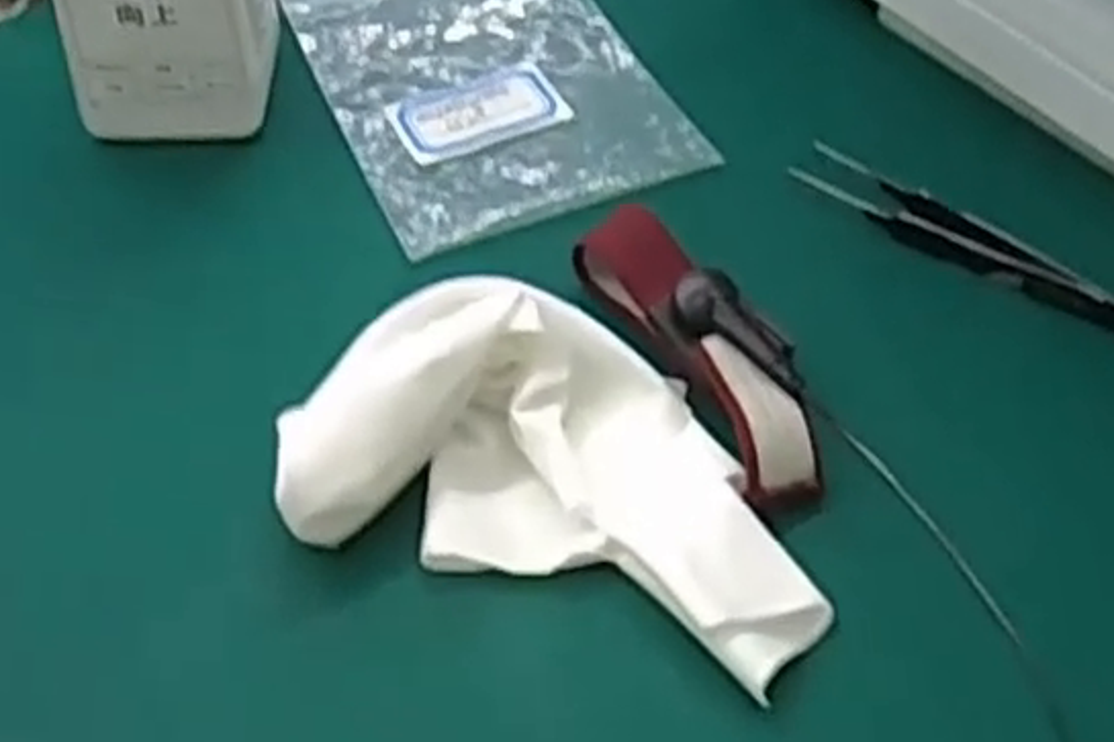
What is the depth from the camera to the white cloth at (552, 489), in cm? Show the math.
Edge pixels: (276, 418), (834, 616)
True span across the line of sight ≈ 13.4 cm
Apparent span = sqrt((834 - 276)^2 + (616 - 418)^2) = 592 px
Focal length ≈ 1430 px
Distance from the camera = focal length * true span / apparent span = 1430 * 13.4 / 592 = 32.4 cm
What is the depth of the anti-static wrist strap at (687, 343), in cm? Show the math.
Edge pixels: (608, 215), (820, 492)
True span across the line of sight ≈ 8.6 cm
Apparent span = sqrt((820 - 608)^2 + (492 - 215)^2) = 349 px
Distance from the camera = focal length * true span / apparent span = 1430 * 8.6 / 349 = 35.2 cm
